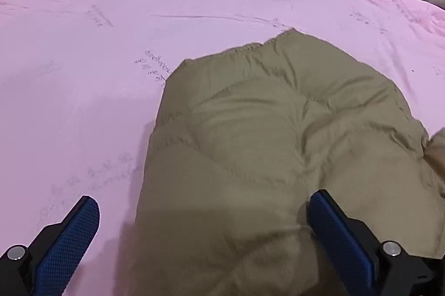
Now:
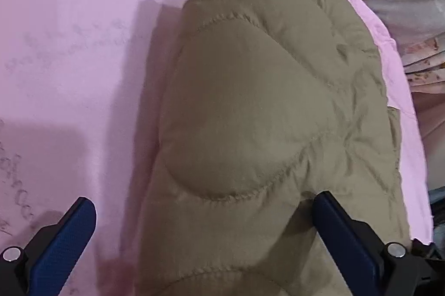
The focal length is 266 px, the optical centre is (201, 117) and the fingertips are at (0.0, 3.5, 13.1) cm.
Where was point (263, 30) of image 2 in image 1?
[192, 150]
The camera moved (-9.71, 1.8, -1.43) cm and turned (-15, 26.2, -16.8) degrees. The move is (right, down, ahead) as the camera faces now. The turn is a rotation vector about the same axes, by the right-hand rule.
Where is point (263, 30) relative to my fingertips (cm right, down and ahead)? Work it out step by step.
Same point in image 1: (192, 150)
Lens distortion: small
With the camera's turn undone = (192, 150) rotated by (15, -26.2, 16.8) degrees = (60, 55)
Disparity in x = 60 − 263 = -203 px
Pixels from centre = 60 − 201 = -141 px
Depth = (focal length × move right − pixels from centre × move ahead) / disparity = (266 × (-9.71) − (-141) × (-1.43)) / (-203) = (-2582.86 − 201.63) / (-203) = -2784.49 / (-203) = 13.7 cm
Right of the camera ≈ 3.4 cm
Down from the camera ≈ -4.8 cm
Offset = (right, down, depth) − fingertips = (3.4, -4.8, 13.7) − (0.0, 3.5, 13.1) = (3.4, -8.3, 0.6) cm
Between the fingers? no
